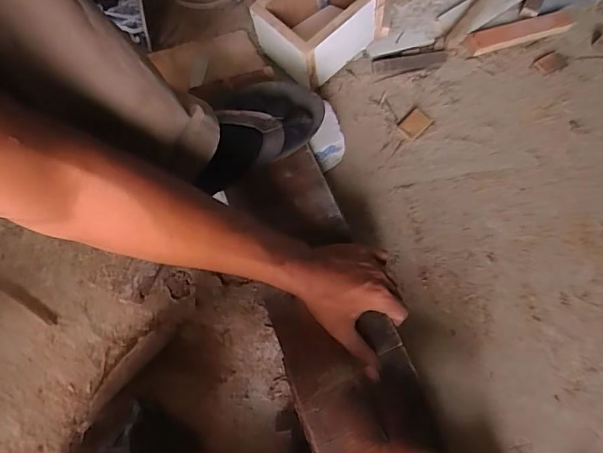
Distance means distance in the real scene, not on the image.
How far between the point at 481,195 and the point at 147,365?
497 mm

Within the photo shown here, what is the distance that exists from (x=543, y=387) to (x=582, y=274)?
0.164 metres

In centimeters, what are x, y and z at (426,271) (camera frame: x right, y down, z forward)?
(16.4, 5.8, 61.2)

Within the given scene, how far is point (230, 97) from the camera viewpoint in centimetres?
59.6

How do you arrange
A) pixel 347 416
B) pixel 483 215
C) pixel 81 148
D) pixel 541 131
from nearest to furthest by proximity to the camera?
pixel 81 148 < pixel 347 416 < pixel 483 215 < pixel 541 131

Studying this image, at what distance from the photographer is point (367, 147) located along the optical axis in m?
0.696

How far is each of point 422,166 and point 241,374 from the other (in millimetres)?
384

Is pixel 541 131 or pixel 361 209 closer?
pixel 361 209

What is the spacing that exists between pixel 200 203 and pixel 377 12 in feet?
1.589

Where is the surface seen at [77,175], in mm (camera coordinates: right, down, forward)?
(-137, -31, 284)

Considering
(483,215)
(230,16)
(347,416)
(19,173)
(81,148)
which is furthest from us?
(230,16)

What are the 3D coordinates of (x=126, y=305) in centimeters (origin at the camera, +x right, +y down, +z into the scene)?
(-21.7, 9.7, 57.9)

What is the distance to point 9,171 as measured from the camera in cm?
24.8

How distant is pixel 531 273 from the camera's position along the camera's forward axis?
24.25 inches

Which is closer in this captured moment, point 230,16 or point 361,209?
point 361,209

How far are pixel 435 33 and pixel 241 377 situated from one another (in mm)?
634

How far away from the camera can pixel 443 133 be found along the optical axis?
705 millimetres

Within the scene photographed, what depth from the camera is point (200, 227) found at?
0.360m

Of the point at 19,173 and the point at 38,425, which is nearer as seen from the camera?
the point at 19,173

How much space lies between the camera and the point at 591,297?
60.8cm

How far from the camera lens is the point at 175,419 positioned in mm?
531

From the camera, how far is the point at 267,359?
0.563 metres

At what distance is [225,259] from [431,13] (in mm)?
648
